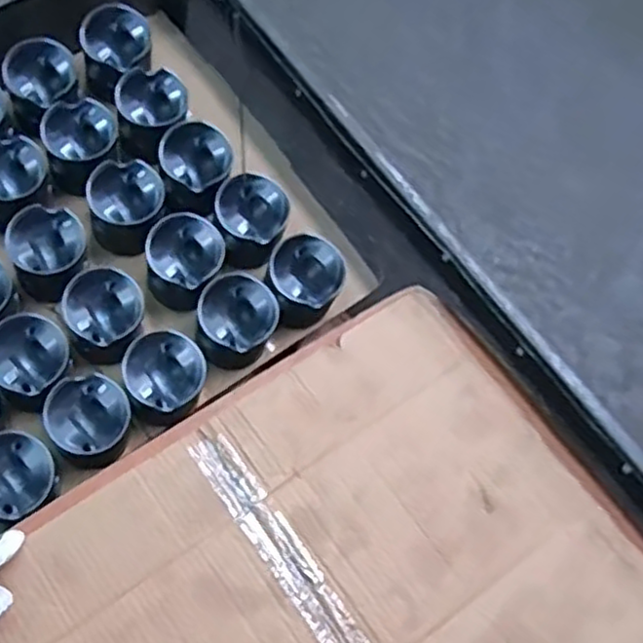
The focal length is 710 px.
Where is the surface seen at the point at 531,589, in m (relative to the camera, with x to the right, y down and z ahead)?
(0.201, 0.268, 0.720)

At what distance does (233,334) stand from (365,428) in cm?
18.0

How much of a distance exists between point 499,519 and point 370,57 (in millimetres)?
1354

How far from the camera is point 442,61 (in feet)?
6.098

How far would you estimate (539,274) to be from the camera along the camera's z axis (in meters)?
1.630

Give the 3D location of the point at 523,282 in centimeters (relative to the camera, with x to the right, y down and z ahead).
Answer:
(40.5, -7.1, 160.9)

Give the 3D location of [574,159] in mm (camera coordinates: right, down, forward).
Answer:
(555, -356, 1816)

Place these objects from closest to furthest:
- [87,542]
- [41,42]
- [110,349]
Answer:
1. [87,542]
2. [110,349]
3. [41,42]

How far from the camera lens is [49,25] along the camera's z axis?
35.07 inches

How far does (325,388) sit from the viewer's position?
2.516 ft

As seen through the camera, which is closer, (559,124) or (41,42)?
(41,42)

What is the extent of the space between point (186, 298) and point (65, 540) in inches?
12.05

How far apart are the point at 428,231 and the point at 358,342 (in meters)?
0.147

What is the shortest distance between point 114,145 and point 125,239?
126 millimetres

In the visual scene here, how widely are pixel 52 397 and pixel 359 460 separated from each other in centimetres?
32.8

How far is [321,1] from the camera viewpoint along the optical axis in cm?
186.8

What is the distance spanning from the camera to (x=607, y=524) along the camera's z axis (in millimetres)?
768

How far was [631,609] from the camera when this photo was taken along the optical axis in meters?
0.731

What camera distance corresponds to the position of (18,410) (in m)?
0.748

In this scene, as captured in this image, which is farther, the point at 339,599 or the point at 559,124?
the point at 559,124

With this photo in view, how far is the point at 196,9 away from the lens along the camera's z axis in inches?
39.10

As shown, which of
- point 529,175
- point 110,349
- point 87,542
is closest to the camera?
point 87,542

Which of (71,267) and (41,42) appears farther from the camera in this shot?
(41,42)
